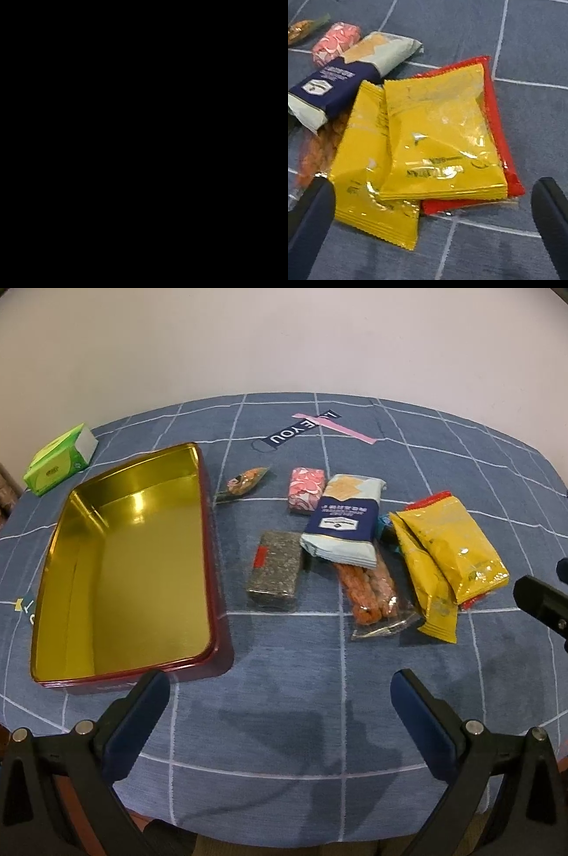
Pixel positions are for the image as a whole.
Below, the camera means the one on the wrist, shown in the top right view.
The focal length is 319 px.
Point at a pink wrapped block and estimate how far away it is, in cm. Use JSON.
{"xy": [333, 41], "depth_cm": 28.7}
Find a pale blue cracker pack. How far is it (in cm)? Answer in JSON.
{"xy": [352, 82], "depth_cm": 24.1}
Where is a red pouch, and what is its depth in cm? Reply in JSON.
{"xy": [503, 158], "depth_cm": 19.3}
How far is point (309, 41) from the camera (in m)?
0.330
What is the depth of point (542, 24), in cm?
30.5
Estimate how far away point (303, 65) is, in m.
0.309
